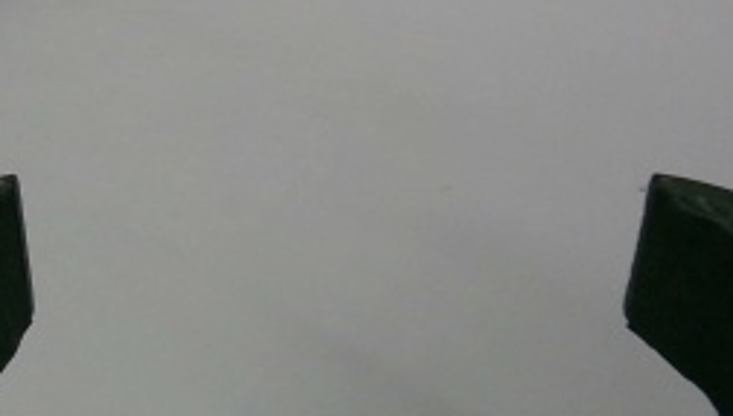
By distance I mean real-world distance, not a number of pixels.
As the crow flies, the spot at pixel (x=161, y=138) to the spot at pixel (x=315, y=18) is 12.8 centimeters.
The spot at pixel (x=283, y=405) has a depth from the camera of 20.8 centimeters.
A straight line from the spot at pixel (x=91, y=411) to the spot at pixel (x=283, y=405) would be 6.4 centimeters long.
